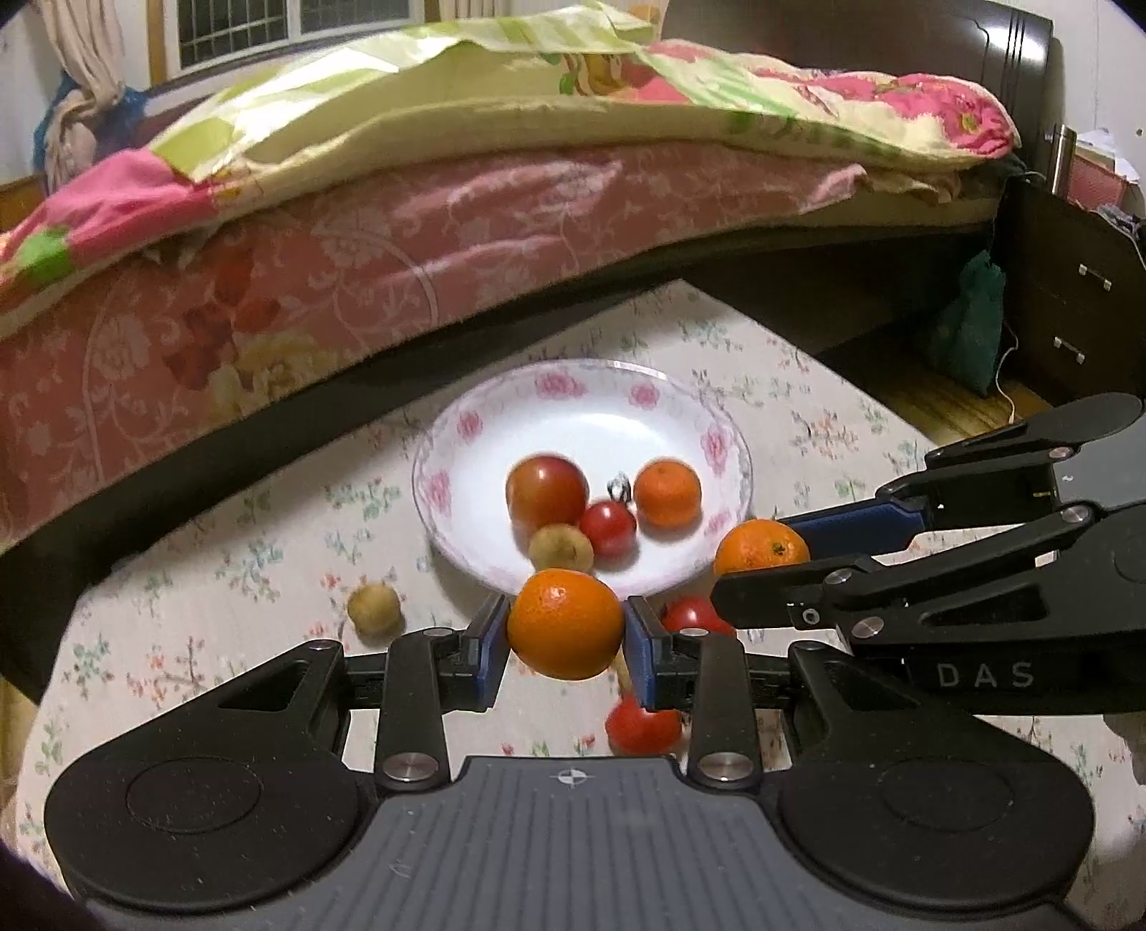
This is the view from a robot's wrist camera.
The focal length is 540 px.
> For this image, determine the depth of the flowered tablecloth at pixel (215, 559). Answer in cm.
Around 27.1 centimetres
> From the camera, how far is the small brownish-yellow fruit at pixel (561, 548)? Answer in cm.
Around 24.2 centimetres
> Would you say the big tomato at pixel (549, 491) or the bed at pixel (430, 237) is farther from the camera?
The bed
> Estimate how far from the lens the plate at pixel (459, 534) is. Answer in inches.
Around 10.4 inches
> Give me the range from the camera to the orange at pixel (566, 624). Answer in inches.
Around 5.2 inches
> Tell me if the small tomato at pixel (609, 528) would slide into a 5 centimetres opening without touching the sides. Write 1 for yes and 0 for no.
1
